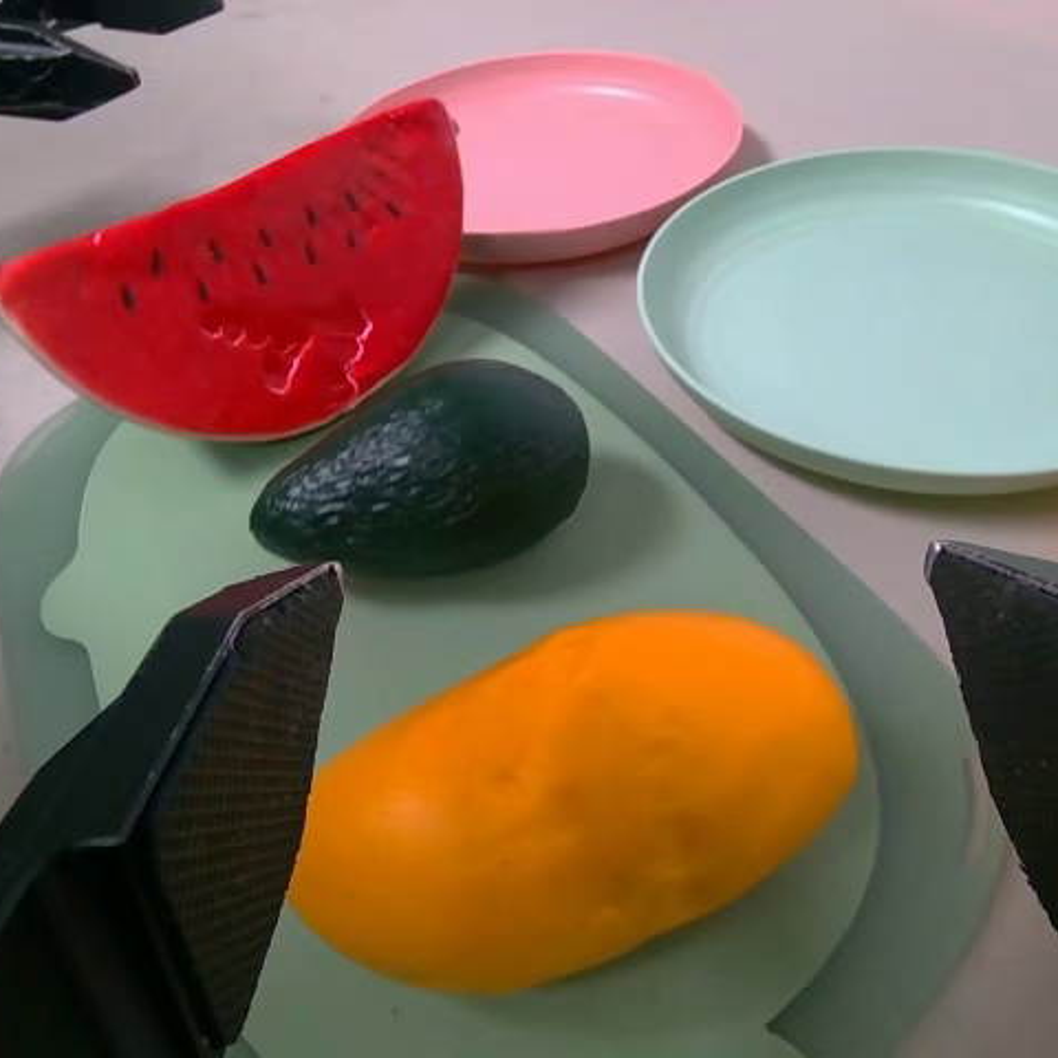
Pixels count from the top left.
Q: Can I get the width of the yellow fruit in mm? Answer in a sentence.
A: I'd put it at 56mm.
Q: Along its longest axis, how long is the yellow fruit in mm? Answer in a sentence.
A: I'd say 105mm.
